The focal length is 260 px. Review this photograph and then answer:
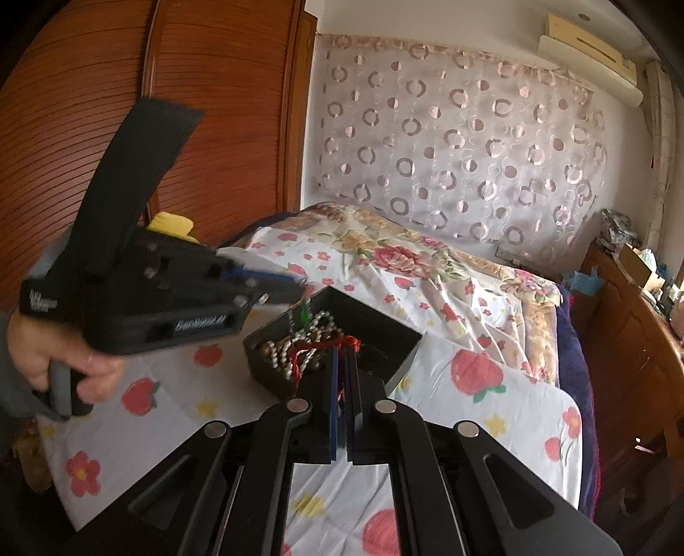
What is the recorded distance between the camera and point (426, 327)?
74.5 centimetres

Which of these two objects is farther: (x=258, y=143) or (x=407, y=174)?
(x=407, y=174)

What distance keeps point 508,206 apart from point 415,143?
0.820m

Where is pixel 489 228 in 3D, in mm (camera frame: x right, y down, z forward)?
(1114, -451, 1718)

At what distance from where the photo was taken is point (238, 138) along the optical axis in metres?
0.897

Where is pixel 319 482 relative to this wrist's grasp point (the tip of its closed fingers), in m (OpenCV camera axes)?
(-0.019, 0.126, 0.048)

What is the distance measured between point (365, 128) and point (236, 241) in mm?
1426

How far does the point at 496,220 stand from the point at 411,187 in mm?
694

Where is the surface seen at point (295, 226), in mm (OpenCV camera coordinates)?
(-208, -282, 1162)

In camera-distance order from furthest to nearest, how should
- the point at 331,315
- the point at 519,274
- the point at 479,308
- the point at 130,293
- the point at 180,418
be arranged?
the point at 519,274 → the point at 479,308 → the point at 331,315 → the point at 180,418 → the point at 130,293

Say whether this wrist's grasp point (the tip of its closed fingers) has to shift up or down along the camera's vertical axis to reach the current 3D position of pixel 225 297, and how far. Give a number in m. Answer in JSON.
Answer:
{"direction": "up", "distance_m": 0.032}

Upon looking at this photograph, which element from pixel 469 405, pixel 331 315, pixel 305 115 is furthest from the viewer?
pixel 305 115

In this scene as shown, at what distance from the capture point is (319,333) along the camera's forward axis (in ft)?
0.937

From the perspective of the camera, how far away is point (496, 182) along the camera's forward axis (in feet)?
5.018

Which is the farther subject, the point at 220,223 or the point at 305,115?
the point at 305,115

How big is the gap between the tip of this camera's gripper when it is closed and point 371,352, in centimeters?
16.2

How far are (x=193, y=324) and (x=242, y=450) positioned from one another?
57mm

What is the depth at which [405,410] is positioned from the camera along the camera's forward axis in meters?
0.073

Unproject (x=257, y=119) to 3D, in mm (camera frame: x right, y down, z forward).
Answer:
(-363, -733, 930)

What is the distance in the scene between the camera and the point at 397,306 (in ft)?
2.598

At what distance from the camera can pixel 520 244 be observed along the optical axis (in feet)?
5.322

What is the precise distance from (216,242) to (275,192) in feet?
1.377

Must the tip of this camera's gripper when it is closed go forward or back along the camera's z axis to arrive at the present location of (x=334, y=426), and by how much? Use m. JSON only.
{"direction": "back", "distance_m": 0.055}

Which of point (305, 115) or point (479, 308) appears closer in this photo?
point (479, 308)

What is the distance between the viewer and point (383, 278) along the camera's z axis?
929 mm

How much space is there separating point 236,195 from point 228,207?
6.7 centimetres

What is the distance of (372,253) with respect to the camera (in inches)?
42.82
